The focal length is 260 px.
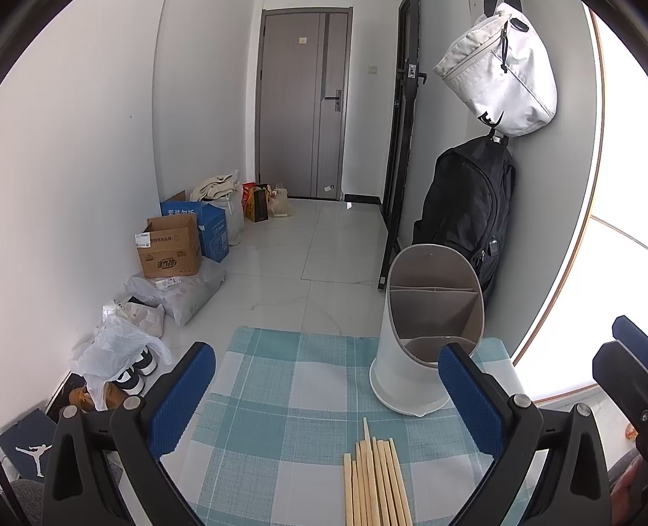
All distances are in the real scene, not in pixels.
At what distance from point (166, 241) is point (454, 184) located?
1.015 m

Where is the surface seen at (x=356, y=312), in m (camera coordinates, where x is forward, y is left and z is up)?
(1.084, -0.136, -0.207)

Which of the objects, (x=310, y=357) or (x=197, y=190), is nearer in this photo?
(x=310, y=357)

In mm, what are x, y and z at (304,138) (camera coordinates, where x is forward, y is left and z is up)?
(2251, 187, 1170)

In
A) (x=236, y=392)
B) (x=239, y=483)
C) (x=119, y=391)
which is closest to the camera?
(x=239, y=483)

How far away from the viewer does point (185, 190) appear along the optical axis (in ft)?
4.501

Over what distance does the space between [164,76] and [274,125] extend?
1409mm

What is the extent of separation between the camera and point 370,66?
1829 mm

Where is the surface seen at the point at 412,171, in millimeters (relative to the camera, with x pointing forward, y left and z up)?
(1268, -464, 487)

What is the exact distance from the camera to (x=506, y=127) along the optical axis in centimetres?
35.6

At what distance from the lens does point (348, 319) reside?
104.1 centimetres

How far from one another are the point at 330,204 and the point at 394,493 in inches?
92.90

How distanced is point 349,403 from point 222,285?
1045mm

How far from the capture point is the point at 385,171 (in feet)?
7.611

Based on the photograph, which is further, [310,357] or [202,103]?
[202,103]

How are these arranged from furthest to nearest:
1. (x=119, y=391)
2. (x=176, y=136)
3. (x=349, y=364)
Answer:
(x=176, y=136)
(x=119, y=391)
(x=349, y=364)

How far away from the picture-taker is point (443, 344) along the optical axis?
9.38 inches

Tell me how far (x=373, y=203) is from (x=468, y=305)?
2322 mm

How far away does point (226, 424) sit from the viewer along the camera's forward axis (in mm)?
241

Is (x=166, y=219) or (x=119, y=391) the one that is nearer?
(x=119, y=391)

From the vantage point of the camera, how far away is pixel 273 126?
7.242 feet

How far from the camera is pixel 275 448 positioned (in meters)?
0.225

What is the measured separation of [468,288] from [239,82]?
7.739ft
